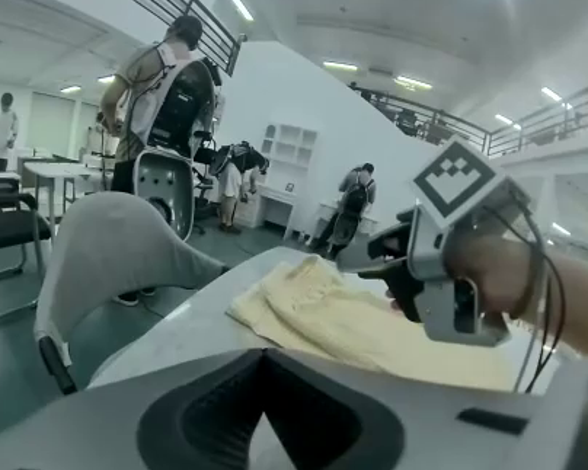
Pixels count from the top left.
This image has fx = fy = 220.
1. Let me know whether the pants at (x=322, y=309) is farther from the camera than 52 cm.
No.
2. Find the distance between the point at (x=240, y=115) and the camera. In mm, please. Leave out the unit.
4083
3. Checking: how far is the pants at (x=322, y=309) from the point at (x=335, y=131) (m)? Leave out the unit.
4.032
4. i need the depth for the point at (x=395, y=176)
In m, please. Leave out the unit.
3.766
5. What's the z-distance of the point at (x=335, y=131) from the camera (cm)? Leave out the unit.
379.2
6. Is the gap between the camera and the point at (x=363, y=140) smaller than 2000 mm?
No.
